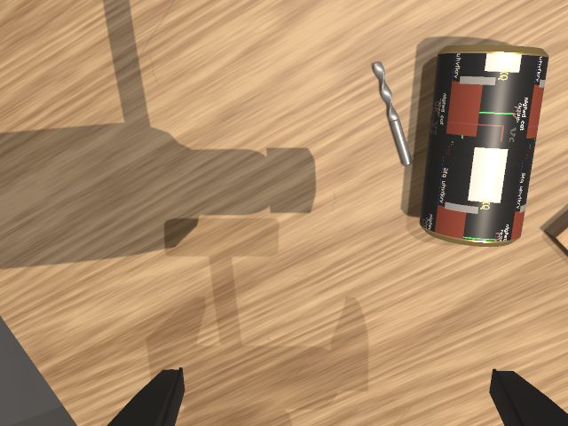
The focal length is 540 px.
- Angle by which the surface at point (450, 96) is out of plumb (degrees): 34
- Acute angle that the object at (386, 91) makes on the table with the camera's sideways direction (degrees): 70
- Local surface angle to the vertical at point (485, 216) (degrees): 89
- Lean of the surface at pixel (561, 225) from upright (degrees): 1
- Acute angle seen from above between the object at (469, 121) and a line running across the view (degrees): 88
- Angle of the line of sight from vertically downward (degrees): 14
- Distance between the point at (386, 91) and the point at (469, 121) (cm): 7.3
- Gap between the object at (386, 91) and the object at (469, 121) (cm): 1.4
